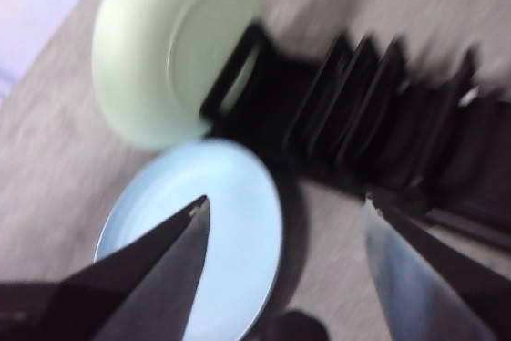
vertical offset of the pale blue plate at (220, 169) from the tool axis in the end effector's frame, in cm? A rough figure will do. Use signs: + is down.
11
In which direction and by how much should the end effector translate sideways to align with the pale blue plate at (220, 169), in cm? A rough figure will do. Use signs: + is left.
6
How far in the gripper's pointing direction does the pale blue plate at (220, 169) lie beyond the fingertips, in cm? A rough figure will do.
24
